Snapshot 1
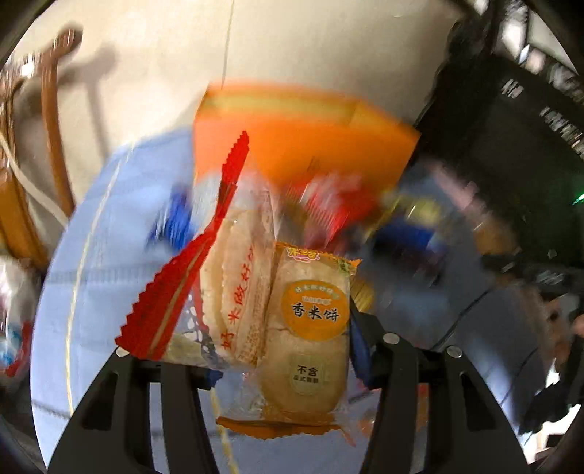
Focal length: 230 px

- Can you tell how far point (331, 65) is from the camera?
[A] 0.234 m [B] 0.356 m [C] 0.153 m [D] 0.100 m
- B
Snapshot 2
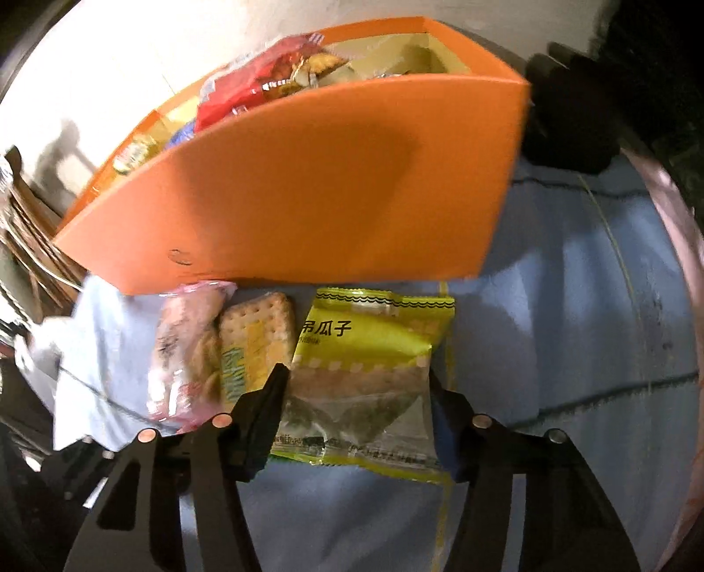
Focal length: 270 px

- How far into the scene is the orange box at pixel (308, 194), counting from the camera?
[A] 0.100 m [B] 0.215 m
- A
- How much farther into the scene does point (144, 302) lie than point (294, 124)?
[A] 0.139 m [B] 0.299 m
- A
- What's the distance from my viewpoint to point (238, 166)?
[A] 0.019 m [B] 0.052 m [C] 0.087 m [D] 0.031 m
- C
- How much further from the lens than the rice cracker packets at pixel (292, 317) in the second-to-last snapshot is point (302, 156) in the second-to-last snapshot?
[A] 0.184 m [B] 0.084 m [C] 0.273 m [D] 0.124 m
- A
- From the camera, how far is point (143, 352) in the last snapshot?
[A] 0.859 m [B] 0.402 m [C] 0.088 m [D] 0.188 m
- D
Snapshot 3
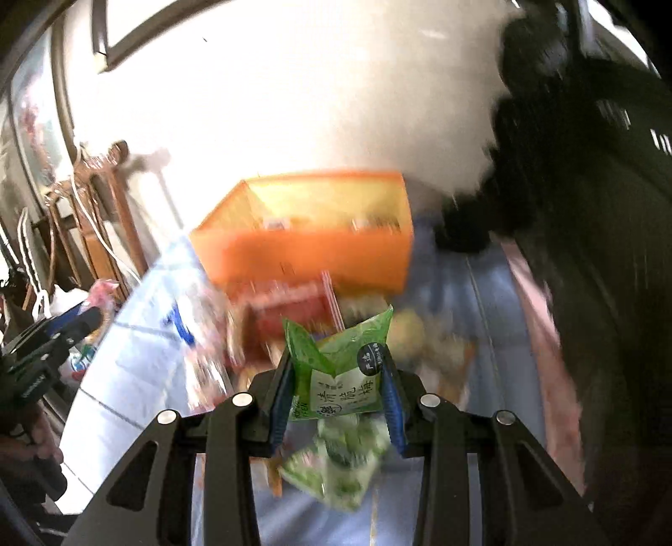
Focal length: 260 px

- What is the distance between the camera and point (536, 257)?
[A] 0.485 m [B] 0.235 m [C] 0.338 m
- C
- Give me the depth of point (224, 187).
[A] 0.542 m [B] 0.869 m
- A
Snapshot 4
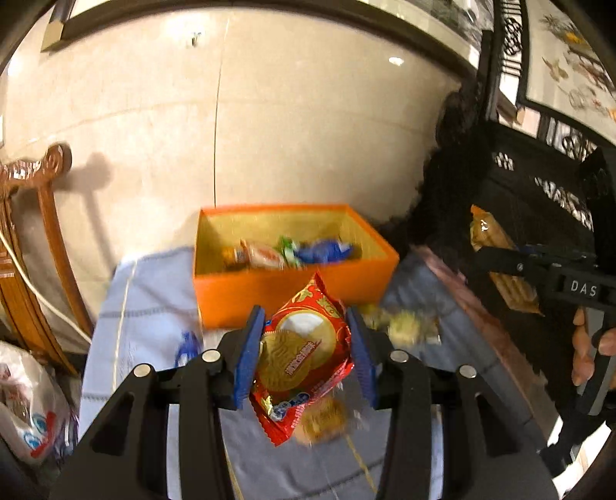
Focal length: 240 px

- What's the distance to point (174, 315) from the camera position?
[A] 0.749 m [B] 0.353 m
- B
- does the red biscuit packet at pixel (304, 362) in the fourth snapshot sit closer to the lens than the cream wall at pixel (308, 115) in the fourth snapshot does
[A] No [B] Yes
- B
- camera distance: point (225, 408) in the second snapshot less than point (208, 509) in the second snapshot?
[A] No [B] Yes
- A
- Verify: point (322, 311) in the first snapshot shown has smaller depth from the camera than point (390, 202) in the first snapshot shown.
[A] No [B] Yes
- B
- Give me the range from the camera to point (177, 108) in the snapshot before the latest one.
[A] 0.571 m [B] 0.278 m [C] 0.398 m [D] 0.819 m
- C
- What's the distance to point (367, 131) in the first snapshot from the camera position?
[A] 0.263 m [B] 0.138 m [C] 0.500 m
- A
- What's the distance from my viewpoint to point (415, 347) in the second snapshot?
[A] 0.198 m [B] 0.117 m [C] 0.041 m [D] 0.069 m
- B
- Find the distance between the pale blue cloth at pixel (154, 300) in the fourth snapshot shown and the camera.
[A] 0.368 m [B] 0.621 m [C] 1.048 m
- A
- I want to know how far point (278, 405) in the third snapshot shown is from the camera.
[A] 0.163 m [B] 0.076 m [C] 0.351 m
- B
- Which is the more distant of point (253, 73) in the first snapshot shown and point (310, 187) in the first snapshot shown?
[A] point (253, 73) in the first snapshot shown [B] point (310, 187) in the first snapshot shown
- A
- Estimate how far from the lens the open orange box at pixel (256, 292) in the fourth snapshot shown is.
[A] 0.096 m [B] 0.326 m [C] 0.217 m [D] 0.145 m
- B
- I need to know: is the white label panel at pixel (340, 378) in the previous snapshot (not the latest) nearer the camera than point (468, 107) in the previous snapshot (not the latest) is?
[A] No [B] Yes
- B
